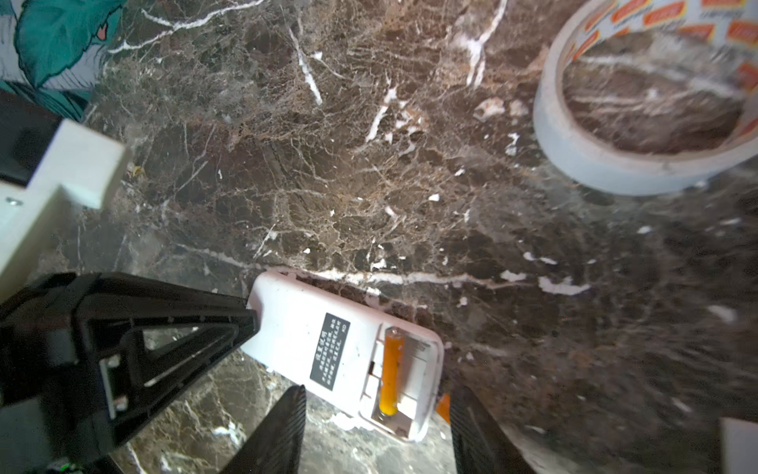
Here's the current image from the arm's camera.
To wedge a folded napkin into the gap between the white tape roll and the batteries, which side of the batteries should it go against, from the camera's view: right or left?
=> Right
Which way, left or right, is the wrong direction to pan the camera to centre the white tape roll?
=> Left
